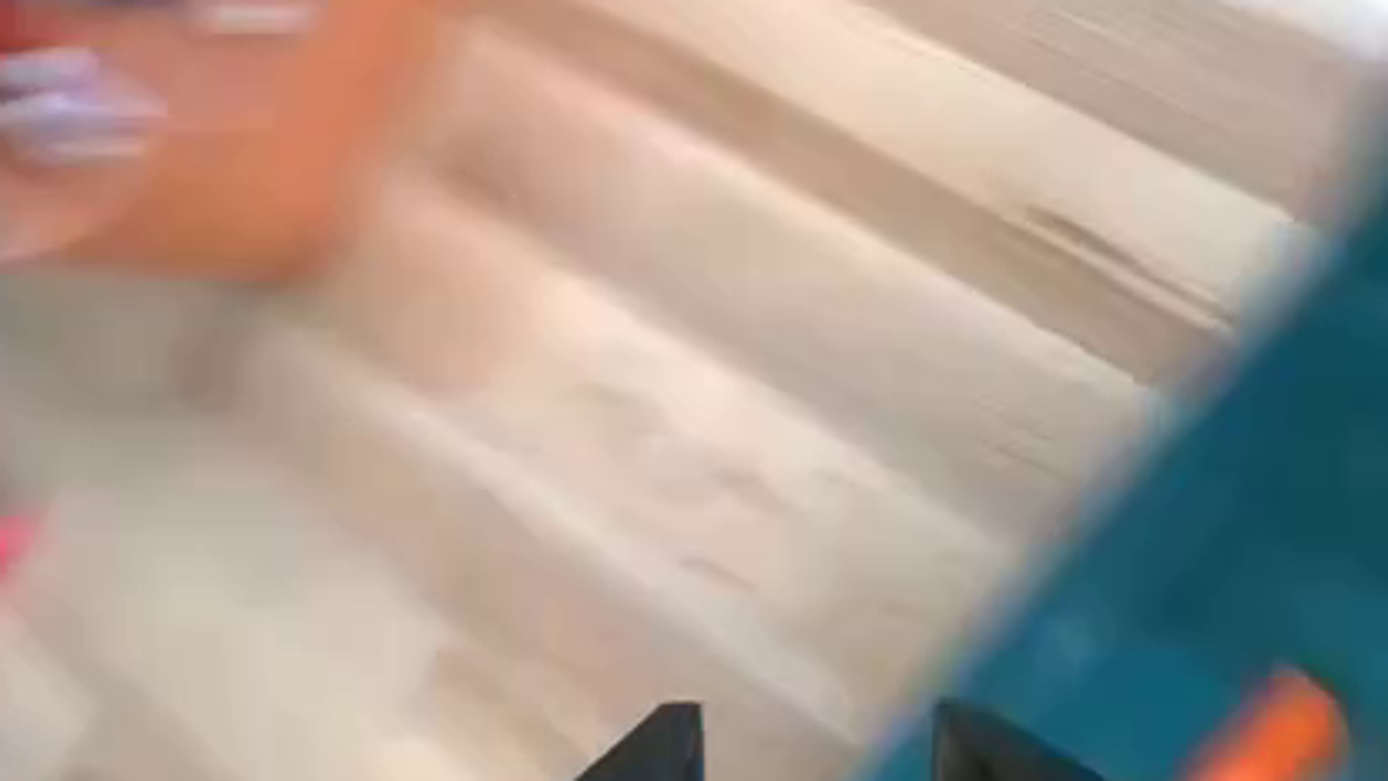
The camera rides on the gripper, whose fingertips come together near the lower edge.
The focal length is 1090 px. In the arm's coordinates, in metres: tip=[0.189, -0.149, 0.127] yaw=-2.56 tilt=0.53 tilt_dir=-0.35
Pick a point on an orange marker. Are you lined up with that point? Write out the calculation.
Orange marker: pixel (1265, 752)
Where the gripper would land: (984, 677)
Error right in the image ≈ 0.055 m
Error up in the image ≈ -0.015 m
Image right, in the arm's axes = (cos(yaw), sin(yaw)) = (cos(-2.56), sin(-2.56)) = (-0.836, -0.549)
Image up, in the arm's axes = (-sin(yaw), cos(yaw)) = (0.549, -0.836)
Move = error right * image right + error up * image up = 0.055 * (-0.836, -0.549) + (-0.015) * (0.549, -0.836) = (-0.054, -0.018) m
New position = tip + move = (0.189, -0.149) + (-0.054, -0.018) = (0.135, -0.167) m
Length of the move = sqrt((-0.054)^2 + (-0.018)^2) = 0.057 m
Lined up (within 0.02 m)? 0.057 >= 0.02, so no
